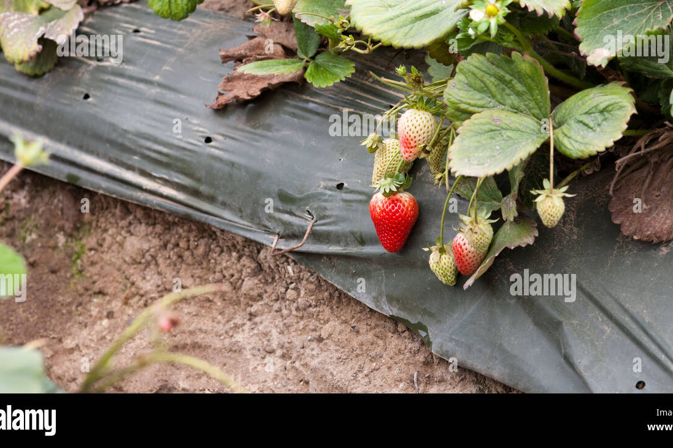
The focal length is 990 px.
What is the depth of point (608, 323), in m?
0.591
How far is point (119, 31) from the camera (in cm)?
85.8
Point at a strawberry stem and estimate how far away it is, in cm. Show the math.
Location: (551, 151)
Edge pixels: (550, 118), (552, 189)
Apparent span = √((552 - 550)² + (189 - 118)²) = 71 px
Physical span ≈ 4.0 cm
Distance from the camera = focal length × physical span / apparent span = 990 × 4.0 / 71 = 55.8 cm
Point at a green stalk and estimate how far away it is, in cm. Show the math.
Location: (545, 63)
Edge pixels: (503, 24), (582, 89)
Apparent span = √((582 - 503)² + (89 - 24)²) = 102 px
Physical span ≈ 6.3 cm
Distance from the camera = focal length × physical span / apparent span = 990 × 6.3 / 102 = 61.1 cm
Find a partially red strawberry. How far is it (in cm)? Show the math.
Location: (393, 212)
Edge pixels: (392, 252), (394, 177)
Apparent span = √((394 - 392)² + (252 - 177)²) = 75 px
Physical span ≈ 4.9 cm
Distance from the camera = focal length × physical span / apparent span = 990 × 4.9 / 75 = 64.7 cm
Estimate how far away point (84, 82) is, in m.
0.841
